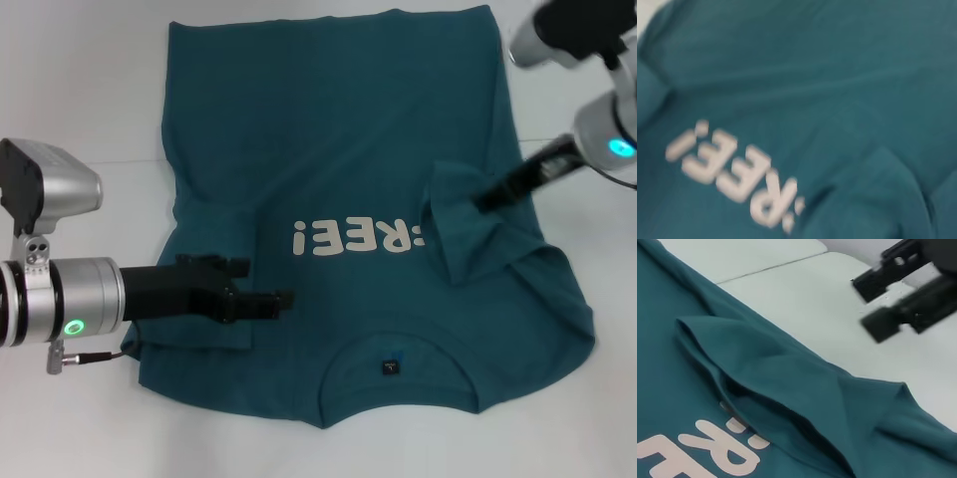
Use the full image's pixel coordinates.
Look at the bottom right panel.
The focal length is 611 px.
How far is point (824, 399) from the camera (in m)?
0.461
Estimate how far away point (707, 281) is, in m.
0.601
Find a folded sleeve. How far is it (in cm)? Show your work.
Position in the image: (785, 389)
Opposite edges: (687, 353), (869, 431)
Apparent size = √((869 - 687)² + (431 - 353)²) = 198 px
Actual size ≈ 14.7 cm
Distance from the camera = focal length · actual size / apparent size = 611 · 14.7 / 198 = 45.4 cm
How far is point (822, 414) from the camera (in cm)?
44.5
